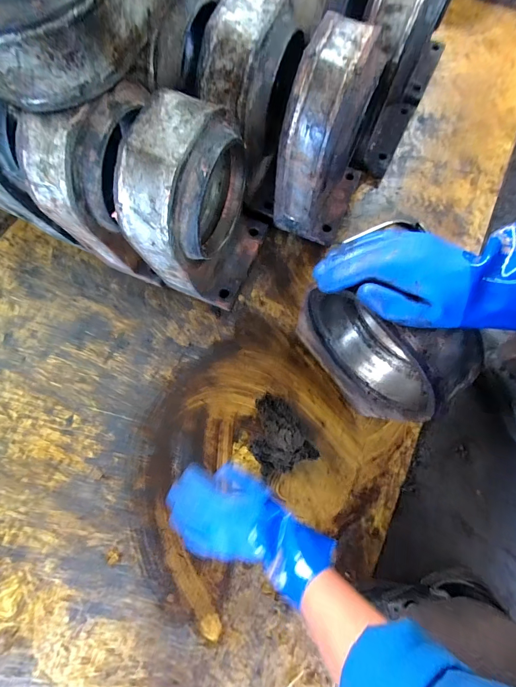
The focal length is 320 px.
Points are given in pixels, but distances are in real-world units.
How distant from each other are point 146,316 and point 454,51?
3.889ft

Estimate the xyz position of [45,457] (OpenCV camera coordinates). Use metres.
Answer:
(-0.398, 0.214, 0.592)

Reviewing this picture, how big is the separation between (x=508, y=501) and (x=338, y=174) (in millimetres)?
680

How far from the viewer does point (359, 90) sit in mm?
438

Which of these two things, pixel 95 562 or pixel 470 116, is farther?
pixel 470 116

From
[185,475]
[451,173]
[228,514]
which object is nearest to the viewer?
[228,514]

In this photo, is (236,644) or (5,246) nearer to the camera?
(236,644)

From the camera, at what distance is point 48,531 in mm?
561

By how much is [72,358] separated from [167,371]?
0.20 metres

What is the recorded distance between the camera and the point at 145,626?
1.734 feet

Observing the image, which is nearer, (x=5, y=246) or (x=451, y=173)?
(x=5, y=246)

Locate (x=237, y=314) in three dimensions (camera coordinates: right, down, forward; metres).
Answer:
(-0.043, -0.060, 0.657)

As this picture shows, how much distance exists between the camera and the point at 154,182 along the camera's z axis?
1.261 ft

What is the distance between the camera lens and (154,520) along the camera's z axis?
1.848 feet

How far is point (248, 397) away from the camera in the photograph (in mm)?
617

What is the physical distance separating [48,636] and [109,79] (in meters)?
0.84

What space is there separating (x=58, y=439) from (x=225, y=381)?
331mm

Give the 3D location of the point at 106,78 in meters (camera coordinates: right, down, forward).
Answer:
(-0.184, -0.323, 0.385)

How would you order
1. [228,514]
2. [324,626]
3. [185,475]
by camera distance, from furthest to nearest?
1. [185,475]
2. [228,514]
3. [324,626]

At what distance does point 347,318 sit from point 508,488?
1.520 feet

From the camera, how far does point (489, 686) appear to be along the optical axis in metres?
0.24

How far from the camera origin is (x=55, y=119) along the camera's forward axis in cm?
39.2

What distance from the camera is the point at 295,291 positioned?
2.210 feet
